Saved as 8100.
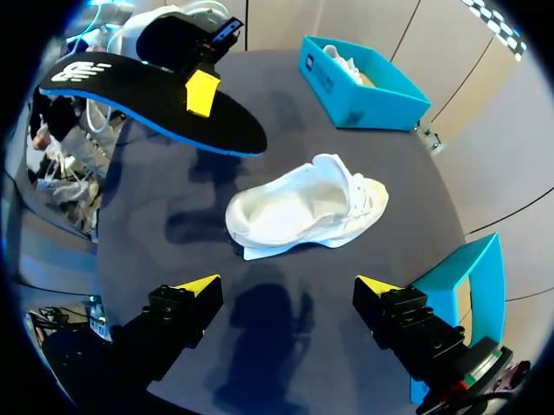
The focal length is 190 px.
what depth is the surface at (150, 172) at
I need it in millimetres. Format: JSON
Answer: {"answer_mm": 351}
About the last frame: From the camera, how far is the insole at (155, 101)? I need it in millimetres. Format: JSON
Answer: {"answer_mm": 94}
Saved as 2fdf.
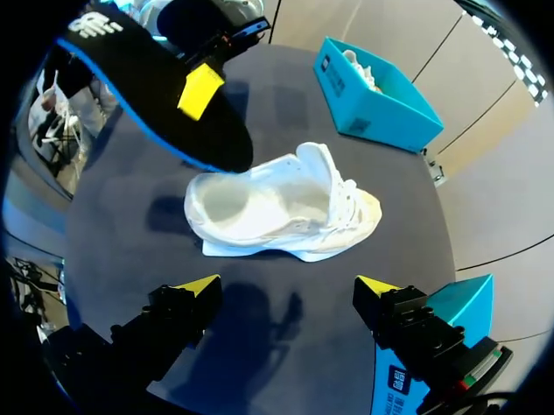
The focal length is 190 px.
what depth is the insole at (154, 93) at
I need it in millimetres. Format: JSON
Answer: {"answer_mm": 81}
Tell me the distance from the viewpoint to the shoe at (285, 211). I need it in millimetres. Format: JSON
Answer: {"answer_mm": 251}
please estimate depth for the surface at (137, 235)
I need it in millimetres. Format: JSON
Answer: {"answer_mm": 239}
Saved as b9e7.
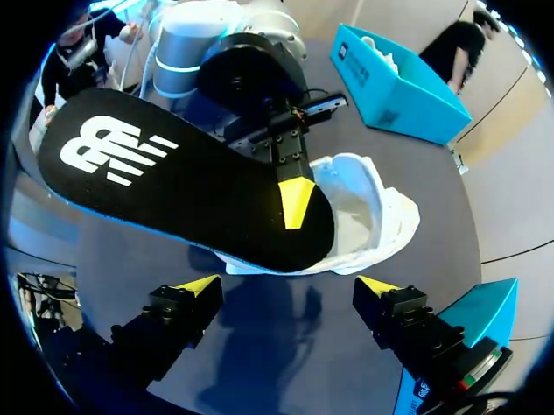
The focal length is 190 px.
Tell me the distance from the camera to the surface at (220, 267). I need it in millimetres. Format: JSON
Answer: {"answer_mm": 229}
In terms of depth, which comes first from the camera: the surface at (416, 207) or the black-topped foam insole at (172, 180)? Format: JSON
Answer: {"answer": "black-topped foam insole at (172, 180)"}
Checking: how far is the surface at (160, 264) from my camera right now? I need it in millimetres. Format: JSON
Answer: {"answer_mm": 222}
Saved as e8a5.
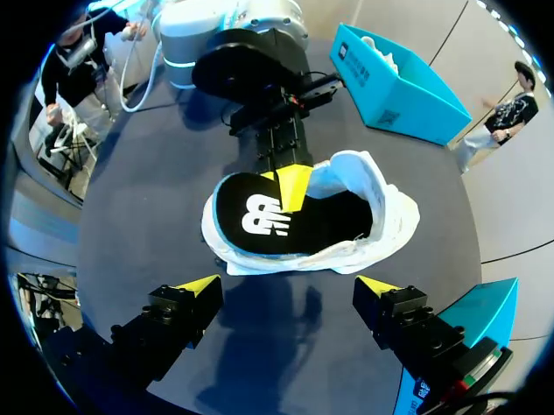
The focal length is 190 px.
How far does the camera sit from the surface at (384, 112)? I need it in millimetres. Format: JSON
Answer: {"answer_mm": 285}
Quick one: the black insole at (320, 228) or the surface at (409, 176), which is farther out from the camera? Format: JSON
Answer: {"answer": "surface at (409, 176)"}
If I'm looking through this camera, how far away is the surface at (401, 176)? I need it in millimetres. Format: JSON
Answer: {"answer_mm": 297}
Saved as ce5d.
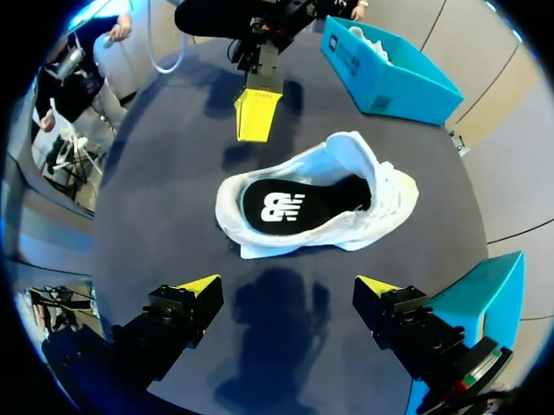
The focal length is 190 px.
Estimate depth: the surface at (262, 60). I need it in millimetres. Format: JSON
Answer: {"answer_mm": 99}
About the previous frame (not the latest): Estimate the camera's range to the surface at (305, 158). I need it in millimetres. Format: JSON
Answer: {"answer_mm": 143}
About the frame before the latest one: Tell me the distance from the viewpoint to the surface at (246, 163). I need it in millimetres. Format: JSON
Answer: {"answer_mm": 283}
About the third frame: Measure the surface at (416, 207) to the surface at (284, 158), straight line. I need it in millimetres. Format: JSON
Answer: {"answer_mm": 209}
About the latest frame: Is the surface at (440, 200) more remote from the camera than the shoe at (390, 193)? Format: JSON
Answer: {"answer": true}
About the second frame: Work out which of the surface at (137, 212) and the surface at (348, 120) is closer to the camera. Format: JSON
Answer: {"answer": "surface at (137, 212)"}
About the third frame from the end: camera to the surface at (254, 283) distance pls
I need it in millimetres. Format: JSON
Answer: {"answer_mm": 225}
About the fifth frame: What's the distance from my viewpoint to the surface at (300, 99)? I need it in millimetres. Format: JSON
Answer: {"answer_mm": 349}
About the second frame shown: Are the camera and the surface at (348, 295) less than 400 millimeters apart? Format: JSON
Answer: {"answer": true}
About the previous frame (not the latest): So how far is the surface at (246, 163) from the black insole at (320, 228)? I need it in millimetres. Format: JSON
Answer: {"answer_mm": 172}
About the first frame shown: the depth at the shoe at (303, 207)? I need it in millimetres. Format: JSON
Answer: {"answer_mm": 291}
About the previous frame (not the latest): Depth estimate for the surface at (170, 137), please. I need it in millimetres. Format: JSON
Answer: {"answer_mm": 297}
